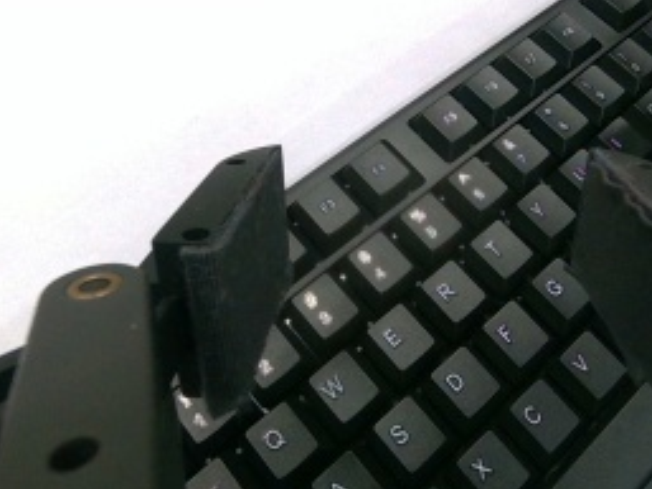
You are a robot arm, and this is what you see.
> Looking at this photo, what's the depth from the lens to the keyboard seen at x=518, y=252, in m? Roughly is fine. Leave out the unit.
0.15
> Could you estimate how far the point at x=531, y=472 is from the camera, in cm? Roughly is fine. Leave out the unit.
13
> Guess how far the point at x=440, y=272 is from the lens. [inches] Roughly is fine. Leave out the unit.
6
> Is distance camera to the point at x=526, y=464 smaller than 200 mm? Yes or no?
Yes.
